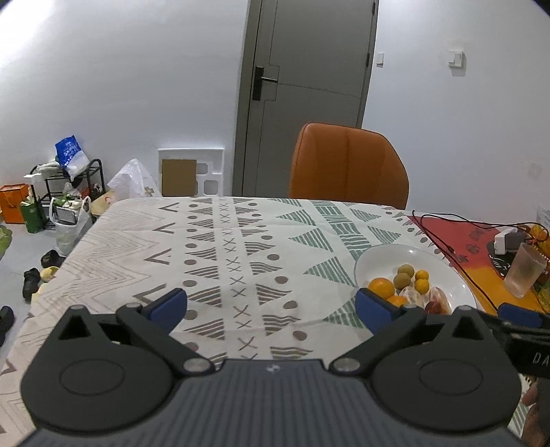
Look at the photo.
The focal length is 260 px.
> Tell me how far it is between pixel x=375, y=114 and pixel x=137, y=160. [cm]
160.0
> Does this frame include the patterned counter? (yes/no)
Yes
